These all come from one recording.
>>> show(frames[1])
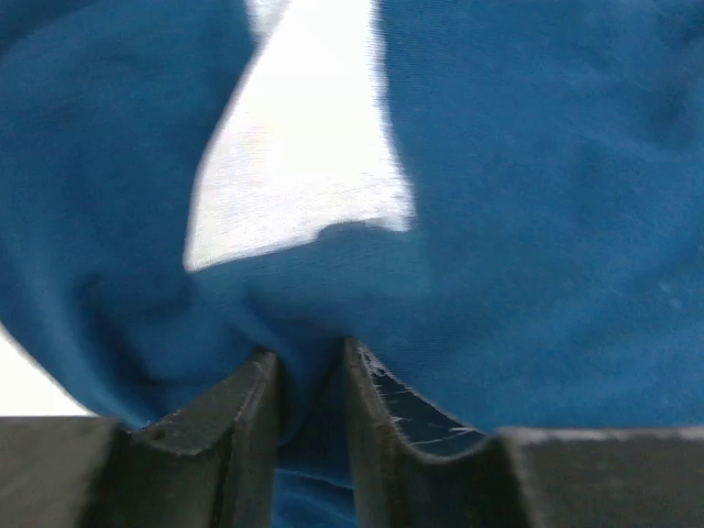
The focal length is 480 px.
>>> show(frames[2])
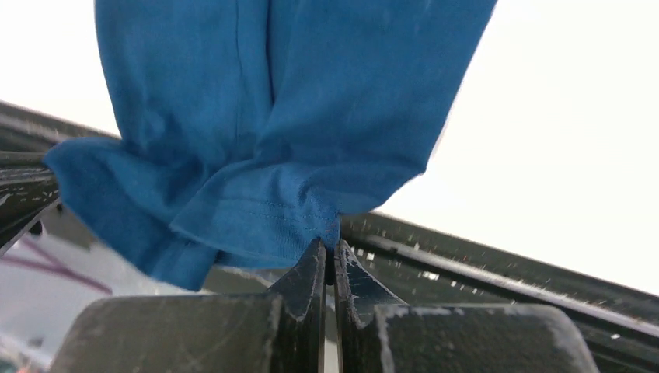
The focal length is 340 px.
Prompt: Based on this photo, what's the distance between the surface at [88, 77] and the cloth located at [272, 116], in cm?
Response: 16.9 cm

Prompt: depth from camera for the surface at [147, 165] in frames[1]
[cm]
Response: 13.9 cm

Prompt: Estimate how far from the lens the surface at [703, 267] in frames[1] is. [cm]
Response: 16.3 cm

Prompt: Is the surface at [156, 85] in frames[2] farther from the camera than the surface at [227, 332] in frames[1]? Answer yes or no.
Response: Yes

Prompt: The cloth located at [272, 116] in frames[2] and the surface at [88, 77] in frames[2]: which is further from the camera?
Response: The surface at [88, 77] in frames[2]

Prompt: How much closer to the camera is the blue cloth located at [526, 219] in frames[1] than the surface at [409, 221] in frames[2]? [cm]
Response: 6.3 cm

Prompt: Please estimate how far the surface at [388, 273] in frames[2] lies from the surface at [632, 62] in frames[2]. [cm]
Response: 17.6 cm

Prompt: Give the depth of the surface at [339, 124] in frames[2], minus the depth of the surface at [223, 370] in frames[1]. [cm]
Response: 4.1 cm

